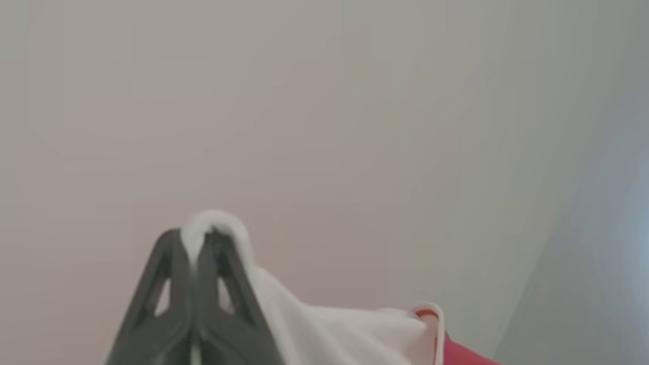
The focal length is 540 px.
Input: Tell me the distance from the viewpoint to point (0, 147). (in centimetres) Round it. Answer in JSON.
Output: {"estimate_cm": 22}
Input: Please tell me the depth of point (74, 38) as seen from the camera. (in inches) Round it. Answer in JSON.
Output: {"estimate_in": 9}
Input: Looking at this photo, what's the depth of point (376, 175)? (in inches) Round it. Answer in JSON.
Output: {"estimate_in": 15}
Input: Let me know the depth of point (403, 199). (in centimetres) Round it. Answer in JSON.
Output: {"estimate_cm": 40}
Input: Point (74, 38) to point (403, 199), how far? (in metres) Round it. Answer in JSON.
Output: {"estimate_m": 0.25}
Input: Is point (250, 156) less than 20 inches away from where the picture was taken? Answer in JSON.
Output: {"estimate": true}
